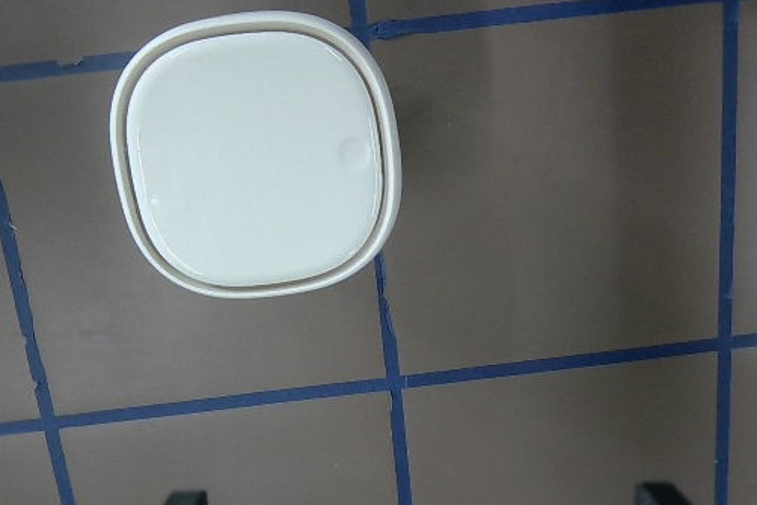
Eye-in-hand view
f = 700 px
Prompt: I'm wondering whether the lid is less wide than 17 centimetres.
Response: Yes

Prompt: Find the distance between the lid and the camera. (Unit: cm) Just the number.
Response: 31.9

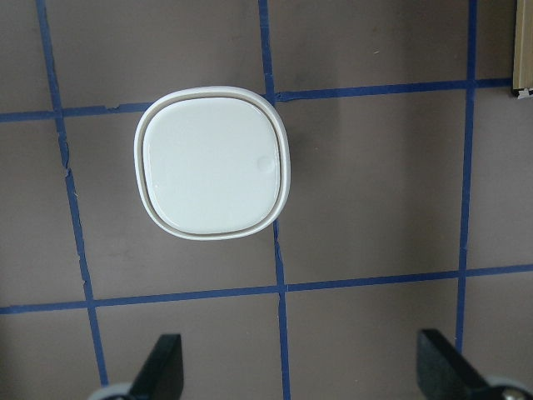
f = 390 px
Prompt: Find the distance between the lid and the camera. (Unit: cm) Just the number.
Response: 32.7

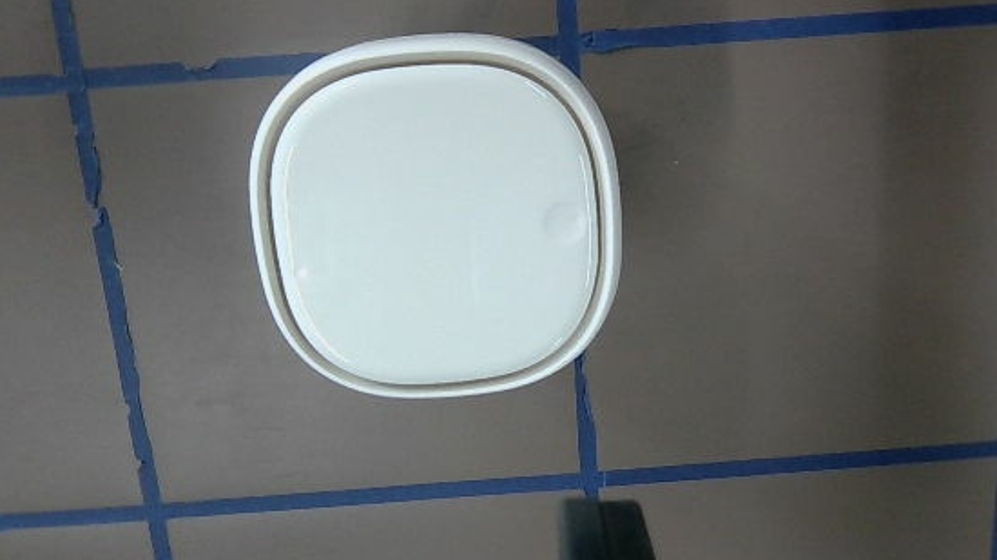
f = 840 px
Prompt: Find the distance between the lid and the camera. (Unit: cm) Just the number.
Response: 29.4

